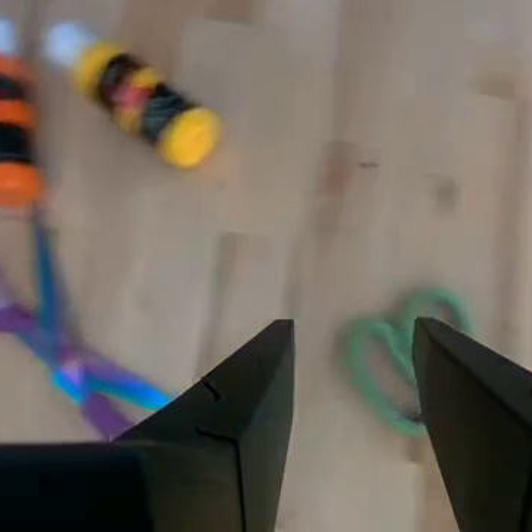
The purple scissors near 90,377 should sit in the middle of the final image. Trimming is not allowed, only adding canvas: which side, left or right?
left
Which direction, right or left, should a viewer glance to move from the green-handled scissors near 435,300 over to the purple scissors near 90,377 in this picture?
left
